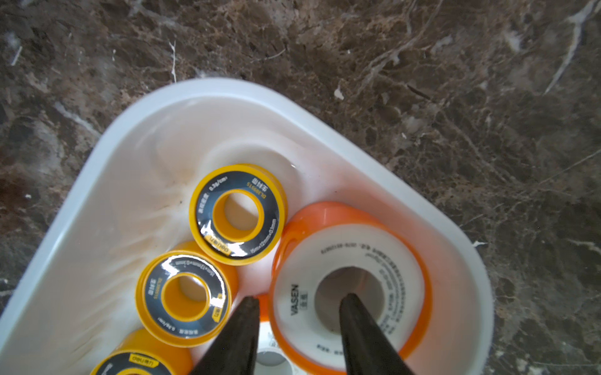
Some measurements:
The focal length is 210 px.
sideways offset of the white plastic rounded tub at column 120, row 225 from fingertips	left: 9 cm
the orange-rimmed spool at column 315, row 227 from fingertips, gripper axes	right: 1 cm / up: 3 cm / forward: 1 cm
remaining stroke from the fingertips to the white plastic rounded tub	2 cm
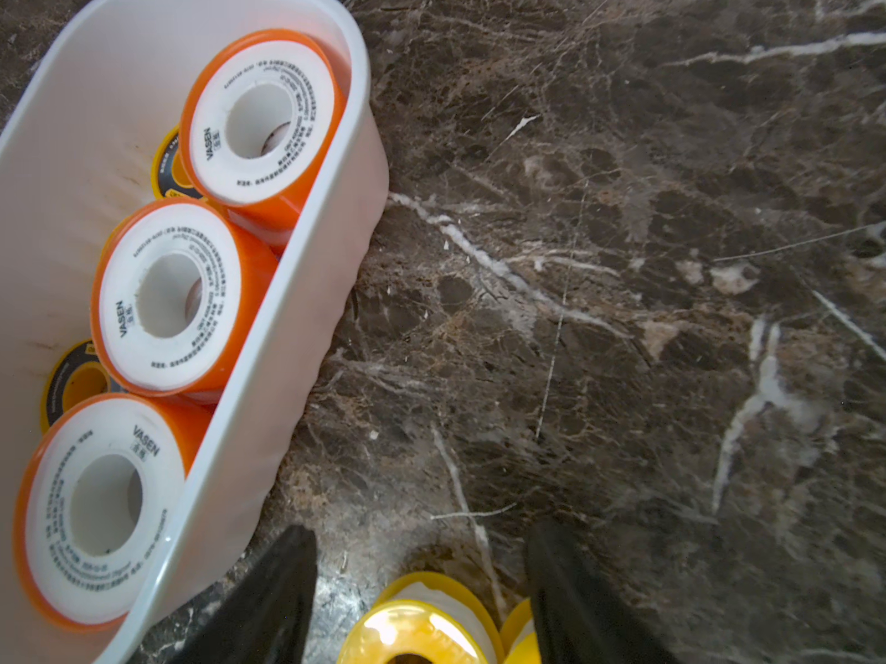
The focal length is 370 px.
sideways offset of the orange-rimmed spool at column 109, row 464 from fingertips	left: 11 cm
the yellow spool at column 405, row 626 from fingertips, gripper axes	left: 1 cm / down: 5 cm / forward: 1 cm
remaining stroke from the fingertips to the orange-rimmed spool at column 109, row 464	4 cm
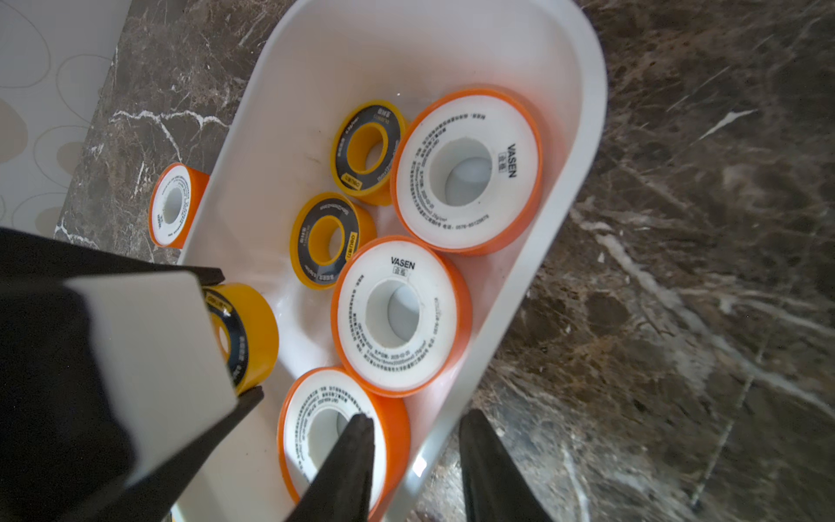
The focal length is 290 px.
sideways offset of the sealing tape at column 476, row 124 from fingertips	right: 3 cm
the white tub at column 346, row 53 from fingertips, gripper axes	left: 4 cm / up: 11 cm / forward: 13 cm
remaining stroke from the fingertips to the sealing tape at column 476, row 124	8 cm
